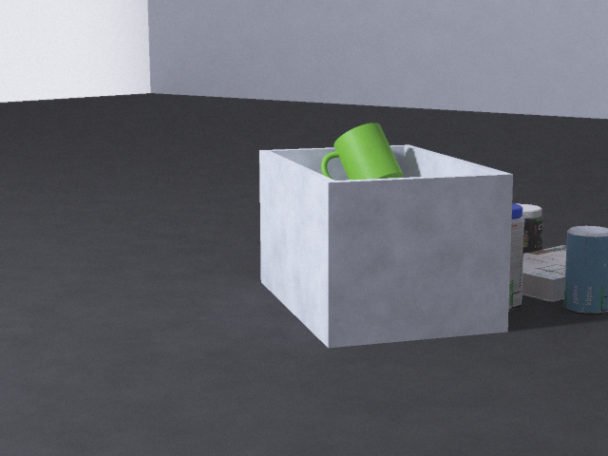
### Quick one: depth of the mug at (364, 154) in m?
1.63m

### What's the depth to the can at (586, 271) in m?
1.51m

### I need the actual distance from point (438, 302) to the mug at (364, 154), not the on-screen one. Report lengths in m.
0.32m

### Is point (450, 297) in excess of 3m from the lens? Answer yes or no.
no

